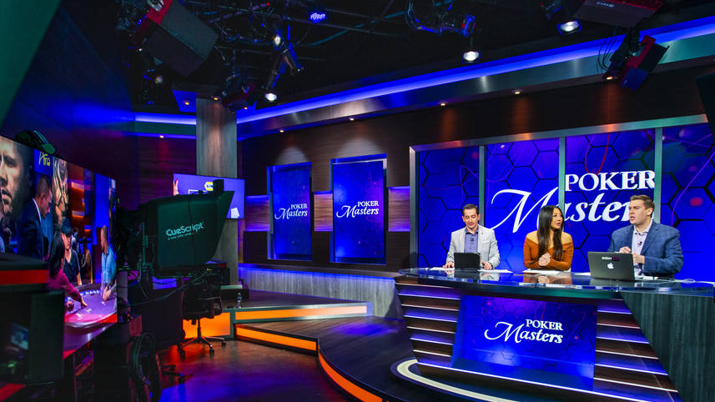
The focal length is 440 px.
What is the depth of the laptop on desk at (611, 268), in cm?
293.6
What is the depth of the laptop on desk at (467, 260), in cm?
387.3
